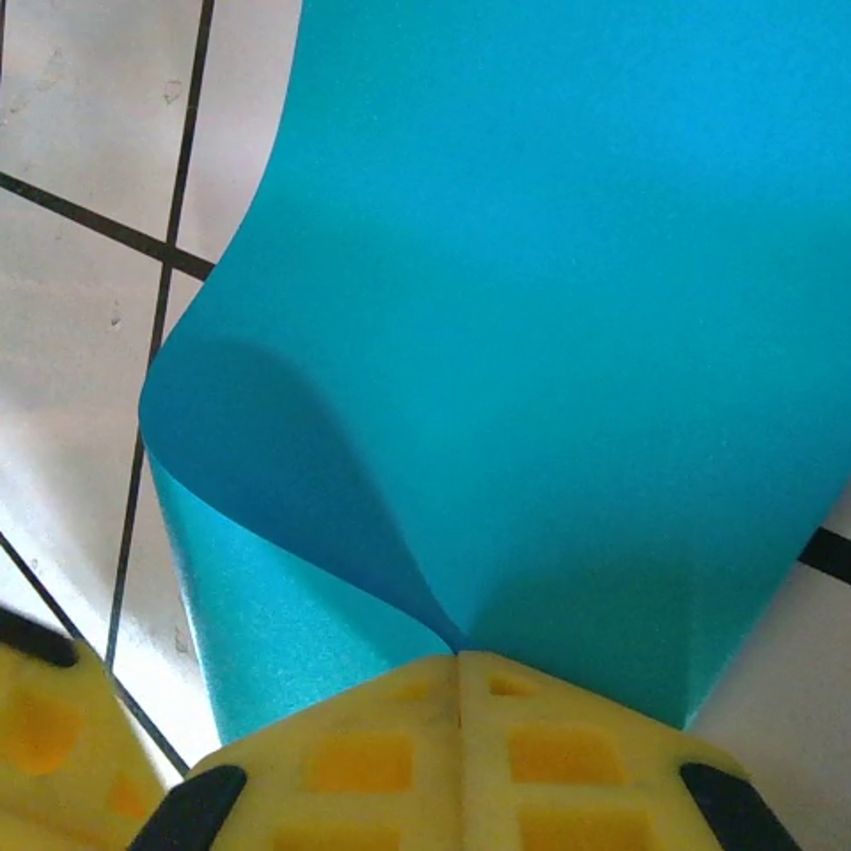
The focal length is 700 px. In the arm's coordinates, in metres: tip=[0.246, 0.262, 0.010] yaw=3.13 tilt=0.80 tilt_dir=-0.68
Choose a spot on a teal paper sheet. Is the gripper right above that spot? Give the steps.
Teal paper sheet: at (571, 305)
Where the gripper would land: (466, 687)
Error right in the image ≈ 0.018 m
Error up in the image ≈ 0.049 m
Image right, in the arm's axes = (cos(yaw), sin(yaw)) = (cos(3.13), sin(3.13)) = (-1.000, 0.012)
Image up, in the arm's axes = (-sin(yaw), cos(yaw)) = (-0.012, -1.000)
Move = error right * image right + error up * image up = 0.018 * (-1.000, 0.012) + 0.049 * (-0.012, -1.000) = (-0.019, -0.049) m
Goal = tip + move = (0.246, 0.262) + (-0.019, -0.049) = (0.227, 0.213) m
Length of the move = sqrt((-0.019)^2 + (-0.049)^2) = 0.053 m
Lined up (within 0.02 m)? 0.053 >= 0.02, so no
